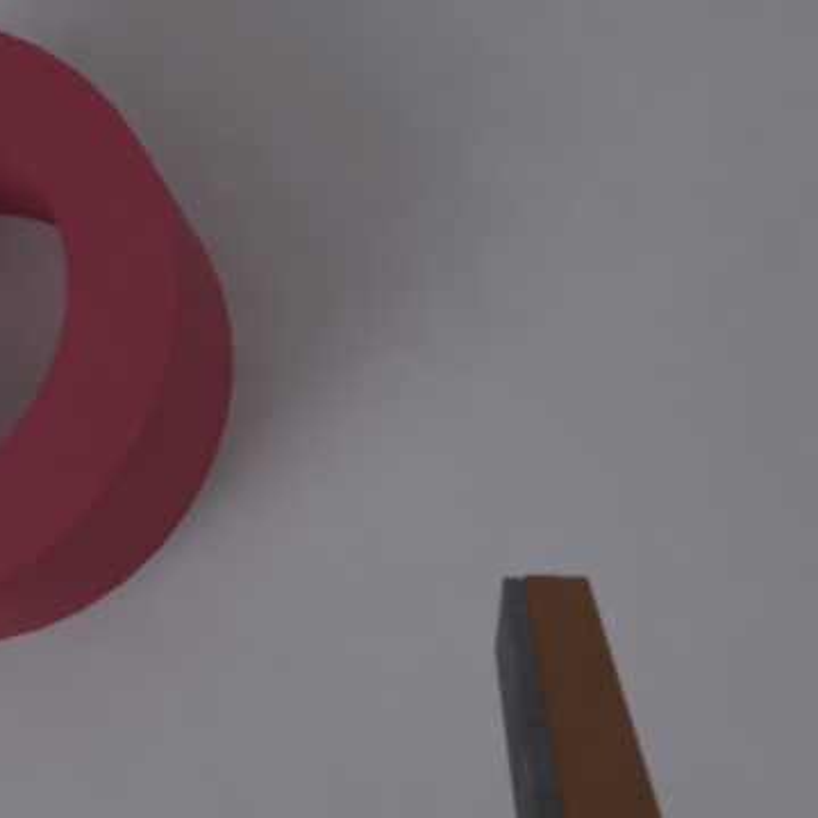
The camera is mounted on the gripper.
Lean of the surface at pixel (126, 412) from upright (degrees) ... 90
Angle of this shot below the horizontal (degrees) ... 76
